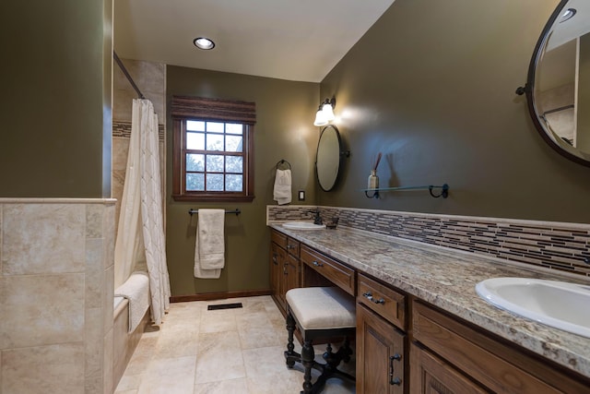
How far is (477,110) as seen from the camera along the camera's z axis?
1.28m

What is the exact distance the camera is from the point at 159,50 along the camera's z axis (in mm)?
2545

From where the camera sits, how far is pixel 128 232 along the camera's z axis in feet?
7.31

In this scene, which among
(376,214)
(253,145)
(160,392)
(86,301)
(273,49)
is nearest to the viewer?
(86,301)

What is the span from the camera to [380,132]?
2.04 metres

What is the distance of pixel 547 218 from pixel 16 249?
7.25 feet

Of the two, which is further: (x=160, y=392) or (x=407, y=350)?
(x=160, y=392)

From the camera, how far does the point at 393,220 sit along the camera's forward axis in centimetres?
183

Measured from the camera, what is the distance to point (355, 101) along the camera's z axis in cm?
241

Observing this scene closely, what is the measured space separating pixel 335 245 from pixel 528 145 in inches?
38.6

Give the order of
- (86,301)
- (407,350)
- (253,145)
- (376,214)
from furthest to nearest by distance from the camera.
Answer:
(253,145) > (376,214) > (86,301) > (407,350)

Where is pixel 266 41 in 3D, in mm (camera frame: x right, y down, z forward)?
(-253, -1395, 2408)

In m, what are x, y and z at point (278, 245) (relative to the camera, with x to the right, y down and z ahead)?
(-0.16, 0.49, 2.67)

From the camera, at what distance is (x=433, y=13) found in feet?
5.12

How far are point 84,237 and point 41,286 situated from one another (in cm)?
28

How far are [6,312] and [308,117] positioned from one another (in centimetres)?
290

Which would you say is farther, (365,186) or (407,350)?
(365,186)

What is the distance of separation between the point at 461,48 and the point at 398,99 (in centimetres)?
49

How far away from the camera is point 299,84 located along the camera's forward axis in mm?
3189

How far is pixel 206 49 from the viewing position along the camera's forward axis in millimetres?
2527

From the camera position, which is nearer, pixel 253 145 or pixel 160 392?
pixel 160 392

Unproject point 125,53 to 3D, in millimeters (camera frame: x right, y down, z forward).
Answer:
(-1640, -1394, 2592)

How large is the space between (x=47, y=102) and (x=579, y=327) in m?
1.97
